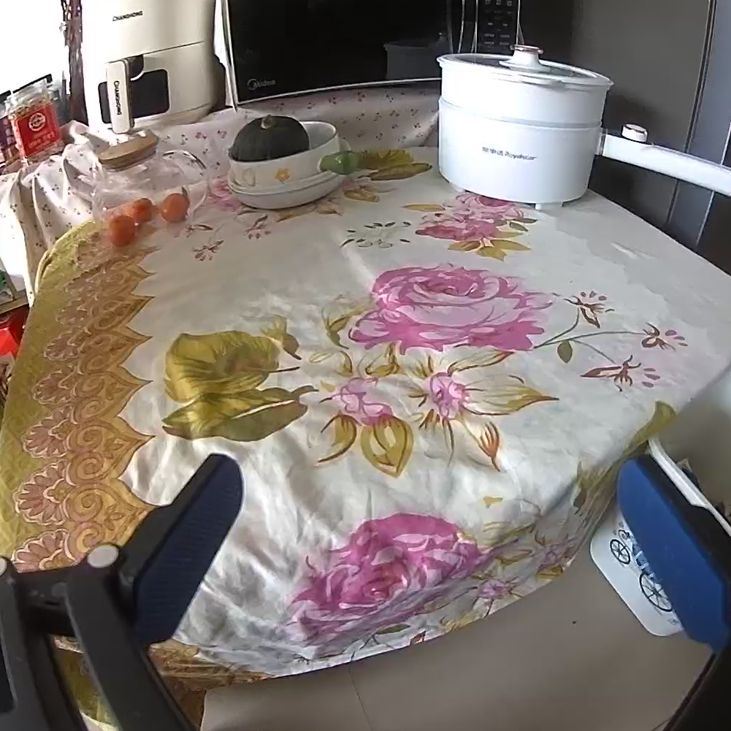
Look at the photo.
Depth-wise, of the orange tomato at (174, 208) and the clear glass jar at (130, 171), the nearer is the clear glass jar.
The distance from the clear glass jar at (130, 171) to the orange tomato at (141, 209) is 102 mm.
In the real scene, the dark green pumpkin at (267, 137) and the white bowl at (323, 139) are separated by 94 mm, point to point.
